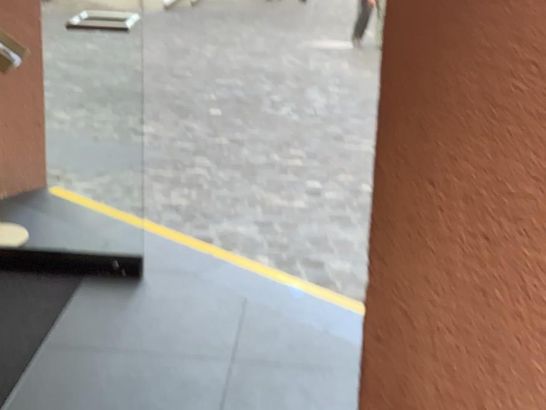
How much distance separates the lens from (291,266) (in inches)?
154

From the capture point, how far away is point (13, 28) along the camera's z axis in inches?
166

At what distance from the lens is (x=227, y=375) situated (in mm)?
2936

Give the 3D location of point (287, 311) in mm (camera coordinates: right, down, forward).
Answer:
(46, 357, 3334)

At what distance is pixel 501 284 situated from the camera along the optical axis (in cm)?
206

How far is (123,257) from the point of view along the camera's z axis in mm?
3542

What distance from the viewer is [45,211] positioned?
3956 mm

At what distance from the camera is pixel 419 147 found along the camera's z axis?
211 centimetres

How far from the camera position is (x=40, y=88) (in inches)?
174

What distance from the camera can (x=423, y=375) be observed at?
89.2 inches

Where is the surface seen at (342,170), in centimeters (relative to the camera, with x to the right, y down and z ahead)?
(34, -18, 492)
